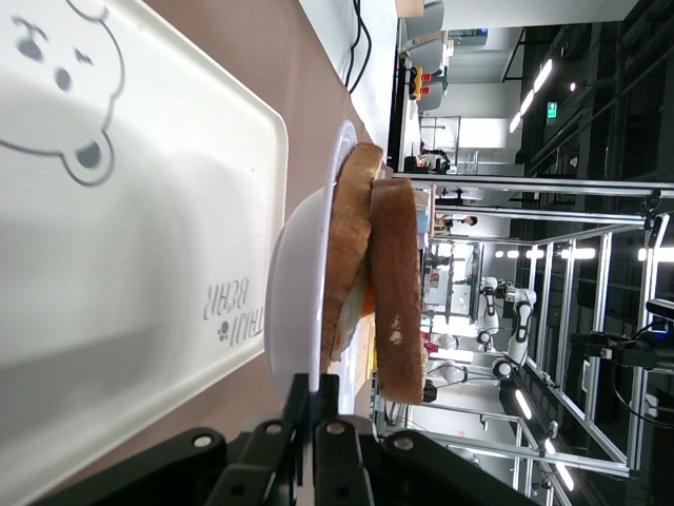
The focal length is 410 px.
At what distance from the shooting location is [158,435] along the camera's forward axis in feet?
0.997

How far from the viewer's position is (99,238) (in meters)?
0.234

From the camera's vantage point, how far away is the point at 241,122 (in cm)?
38.8

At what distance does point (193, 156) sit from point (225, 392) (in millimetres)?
229

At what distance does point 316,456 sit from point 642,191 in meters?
1.492

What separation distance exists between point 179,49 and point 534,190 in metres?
1.283

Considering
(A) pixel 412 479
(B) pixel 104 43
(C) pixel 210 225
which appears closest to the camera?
(A) pixel 412 479

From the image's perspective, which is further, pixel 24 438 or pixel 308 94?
pixel 308 94

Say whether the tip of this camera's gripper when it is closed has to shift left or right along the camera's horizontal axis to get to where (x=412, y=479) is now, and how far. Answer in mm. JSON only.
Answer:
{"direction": "right", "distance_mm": 28}

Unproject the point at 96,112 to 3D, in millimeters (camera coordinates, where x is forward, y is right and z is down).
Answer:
(225, -136, -81)

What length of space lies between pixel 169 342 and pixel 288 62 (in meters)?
0.360

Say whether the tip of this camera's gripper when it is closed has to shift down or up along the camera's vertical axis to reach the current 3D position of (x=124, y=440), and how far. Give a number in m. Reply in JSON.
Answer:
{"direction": "down", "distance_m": 0.056}

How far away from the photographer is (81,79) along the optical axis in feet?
0.705

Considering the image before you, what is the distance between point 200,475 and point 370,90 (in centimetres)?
105.1

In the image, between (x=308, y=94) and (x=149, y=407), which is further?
(x=308, y=94)

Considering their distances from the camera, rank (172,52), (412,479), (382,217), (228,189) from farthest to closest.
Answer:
1. (228,189)
2. (172,52)
3. (382,217)
4. (412,479)

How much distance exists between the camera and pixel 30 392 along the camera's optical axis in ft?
0.655

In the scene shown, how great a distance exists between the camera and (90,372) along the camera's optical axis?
0.234 m

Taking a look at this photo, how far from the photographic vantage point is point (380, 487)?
0.109m

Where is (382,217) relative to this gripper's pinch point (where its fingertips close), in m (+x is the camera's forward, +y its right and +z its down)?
(0.001, 0.028, -0.078)

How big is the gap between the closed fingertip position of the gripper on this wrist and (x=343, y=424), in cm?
4.5

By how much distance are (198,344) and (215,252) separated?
8.0 centimetres

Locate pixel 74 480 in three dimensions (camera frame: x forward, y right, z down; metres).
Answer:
(0.231, -0.152, 0.127)

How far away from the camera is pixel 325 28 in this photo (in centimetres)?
63.5

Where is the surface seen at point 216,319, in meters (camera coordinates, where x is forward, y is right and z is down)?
(0.370, -0.112, 0.056)

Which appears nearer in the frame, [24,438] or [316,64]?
[24,438]

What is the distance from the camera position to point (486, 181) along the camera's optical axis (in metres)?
1.359
